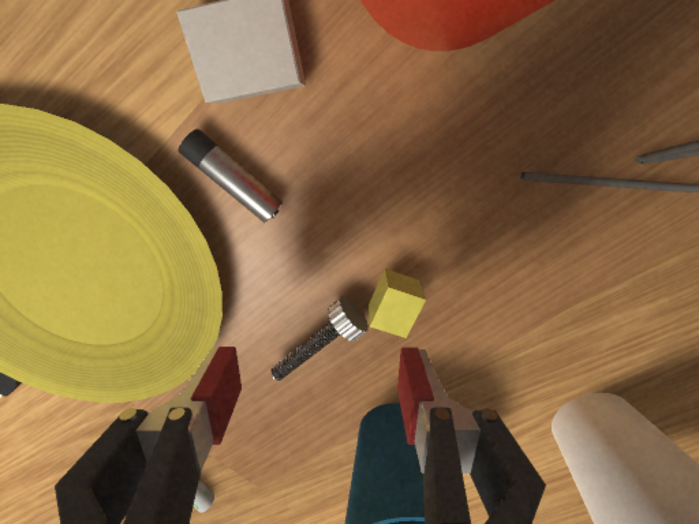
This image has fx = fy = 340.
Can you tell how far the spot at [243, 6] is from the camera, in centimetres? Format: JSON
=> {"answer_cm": 12.5}
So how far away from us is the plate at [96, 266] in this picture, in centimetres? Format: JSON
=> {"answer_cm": 18.6}
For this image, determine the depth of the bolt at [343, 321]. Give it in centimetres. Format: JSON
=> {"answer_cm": 17.5}
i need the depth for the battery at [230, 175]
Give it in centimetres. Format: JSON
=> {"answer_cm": 15.4}
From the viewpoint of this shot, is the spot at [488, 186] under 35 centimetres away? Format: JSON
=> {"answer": true}
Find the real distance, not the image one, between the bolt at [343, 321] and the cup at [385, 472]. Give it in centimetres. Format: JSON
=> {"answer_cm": 8.5}
